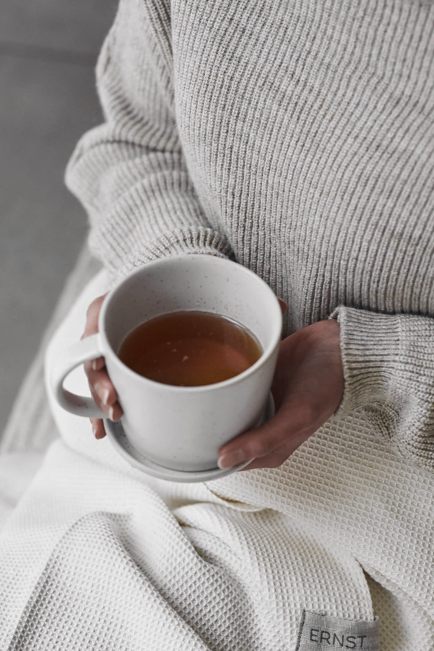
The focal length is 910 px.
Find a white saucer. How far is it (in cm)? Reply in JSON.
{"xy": [169, 472], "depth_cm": 48.7}
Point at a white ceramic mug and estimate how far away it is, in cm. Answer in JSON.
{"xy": [174, 406], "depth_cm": 43.6}
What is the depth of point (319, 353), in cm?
54.3
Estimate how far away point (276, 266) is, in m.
0.620
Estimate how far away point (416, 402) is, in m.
0.533
